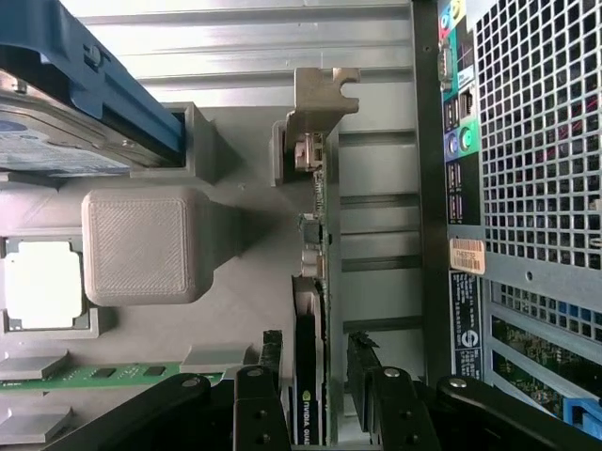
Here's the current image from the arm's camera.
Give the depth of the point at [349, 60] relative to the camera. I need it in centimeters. Somewhere near 23.3cm.
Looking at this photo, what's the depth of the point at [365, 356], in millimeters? Around 123mm.
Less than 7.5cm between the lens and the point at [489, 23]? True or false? false
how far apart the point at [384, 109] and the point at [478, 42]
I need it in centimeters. It comes to 6.8cm.
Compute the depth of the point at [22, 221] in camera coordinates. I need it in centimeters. The camera is 22.1cm from the point at [22, 221].
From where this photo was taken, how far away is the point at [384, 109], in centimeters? Close to 23.4cm.
